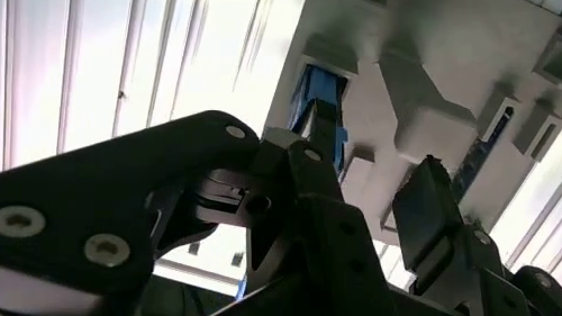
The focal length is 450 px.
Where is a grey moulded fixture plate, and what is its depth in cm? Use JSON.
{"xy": [447, 59], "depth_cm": 31.8}
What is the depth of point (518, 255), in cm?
41.3
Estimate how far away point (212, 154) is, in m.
0.096
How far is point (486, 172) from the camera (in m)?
0.362
